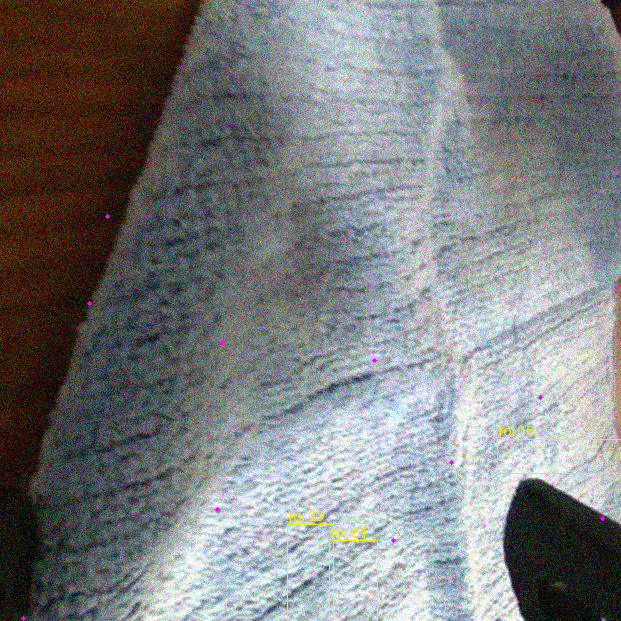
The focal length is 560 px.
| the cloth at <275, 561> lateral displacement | 0.4cm right |
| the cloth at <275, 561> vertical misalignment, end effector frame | 4.4cm down |
